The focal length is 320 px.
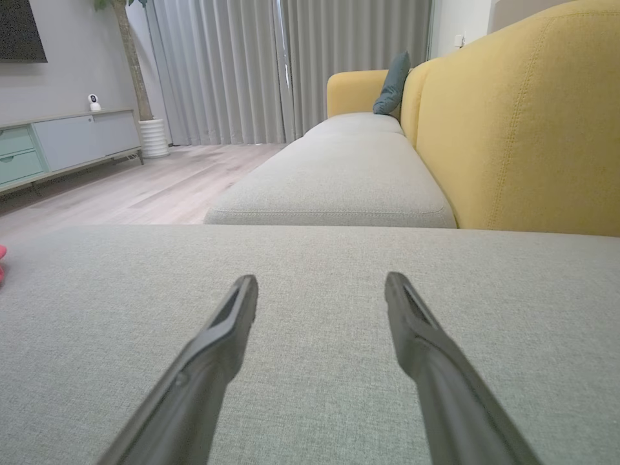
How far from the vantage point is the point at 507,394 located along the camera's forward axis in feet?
0.62

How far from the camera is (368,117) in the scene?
2.26m

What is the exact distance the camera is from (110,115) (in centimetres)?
271.1

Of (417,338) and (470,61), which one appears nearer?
(417,338)

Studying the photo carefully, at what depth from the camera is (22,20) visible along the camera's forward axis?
224.0 cm

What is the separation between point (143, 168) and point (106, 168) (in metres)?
0.41

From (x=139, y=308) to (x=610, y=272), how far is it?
1.562 feet

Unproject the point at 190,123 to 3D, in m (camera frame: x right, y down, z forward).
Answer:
(-1.459, -1.327, 4.031)

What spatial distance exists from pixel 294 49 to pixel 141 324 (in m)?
3.82

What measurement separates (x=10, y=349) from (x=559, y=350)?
445mm

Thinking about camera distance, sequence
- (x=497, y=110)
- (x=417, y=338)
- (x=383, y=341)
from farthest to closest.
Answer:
(x=497, y=110) > (x=383, y=341) > (x=417, y=338)

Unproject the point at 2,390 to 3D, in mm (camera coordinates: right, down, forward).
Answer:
(-233, 119, 226)

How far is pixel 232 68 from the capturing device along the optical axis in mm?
3704

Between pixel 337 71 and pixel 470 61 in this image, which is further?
pixel 337 71

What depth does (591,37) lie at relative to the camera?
0.43 m

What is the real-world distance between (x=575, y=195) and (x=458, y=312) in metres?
0.41

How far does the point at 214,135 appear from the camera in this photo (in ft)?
13.22

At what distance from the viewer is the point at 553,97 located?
18.28 inches

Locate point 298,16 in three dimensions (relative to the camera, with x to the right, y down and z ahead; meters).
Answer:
(-0.115, -2.205, 3.400)

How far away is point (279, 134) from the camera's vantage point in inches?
153.00

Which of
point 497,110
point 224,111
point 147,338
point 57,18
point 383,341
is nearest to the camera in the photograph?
point 383,341

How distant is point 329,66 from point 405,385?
150.15 inches

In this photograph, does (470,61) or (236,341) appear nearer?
(236,341)
